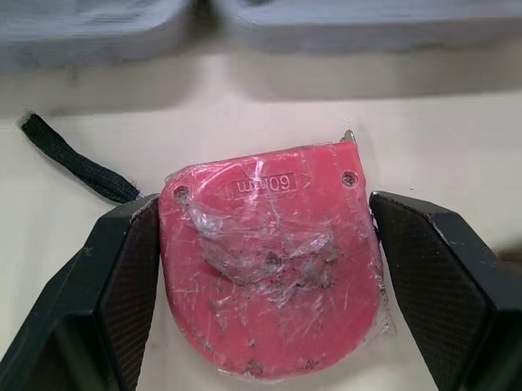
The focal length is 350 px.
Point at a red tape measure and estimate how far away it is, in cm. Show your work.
Location: (274, 266)
Opposite edges: (166, 284), (378, 245)
Apparent size = √((378 − 166)² + (284 − 245)²) = 216 px
True size ≈ 5.5 cm
Distance from the camera = focal length × true size / apparent size = 350 × 5.5 / 216 = 8.9 cm
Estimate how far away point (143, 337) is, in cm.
8.1
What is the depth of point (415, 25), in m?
0.104
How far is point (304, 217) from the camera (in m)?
0.090
